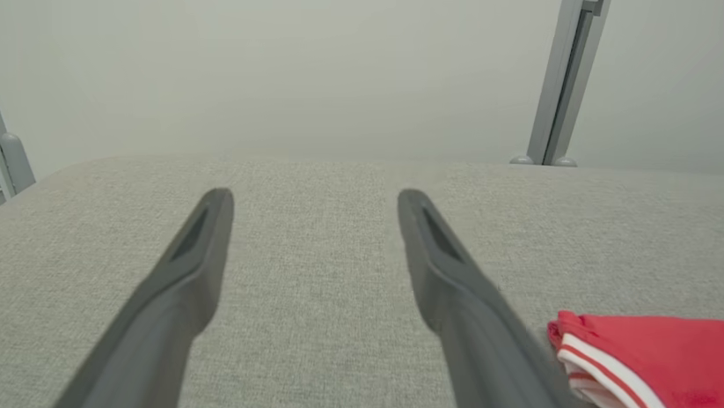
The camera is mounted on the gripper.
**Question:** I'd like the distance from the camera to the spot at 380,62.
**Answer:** approx. 26.9 in

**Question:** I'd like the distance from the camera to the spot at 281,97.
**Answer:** approx. 28.6 in

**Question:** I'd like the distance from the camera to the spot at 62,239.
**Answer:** approx. 12.7 in

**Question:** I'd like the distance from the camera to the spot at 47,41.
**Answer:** approx. 27.8 in

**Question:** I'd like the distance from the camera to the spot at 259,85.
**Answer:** approx. 28.3 in

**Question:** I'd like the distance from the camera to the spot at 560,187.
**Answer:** approx. 15.8 in

